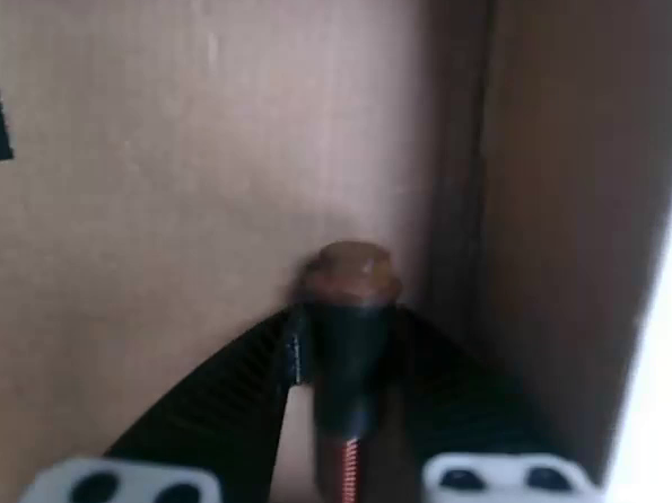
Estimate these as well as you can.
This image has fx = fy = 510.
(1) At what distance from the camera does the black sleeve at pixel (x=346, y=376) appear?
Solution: 0.126 m
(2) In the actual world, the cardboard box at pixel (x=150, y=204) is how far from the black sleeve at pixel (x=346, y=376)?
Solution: 0.068 m
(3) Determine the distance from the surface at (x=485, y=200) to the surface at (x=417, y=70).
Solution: 0.037 m
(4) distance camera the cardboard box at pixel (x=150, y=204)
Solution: 0.136 m
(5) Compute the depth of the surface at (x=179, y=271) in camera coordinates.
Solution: 0.139 m
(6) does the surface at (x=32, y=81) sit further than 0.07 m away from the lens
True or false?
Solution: true
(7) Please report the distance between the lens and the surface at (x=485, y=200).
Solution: 0.130 m
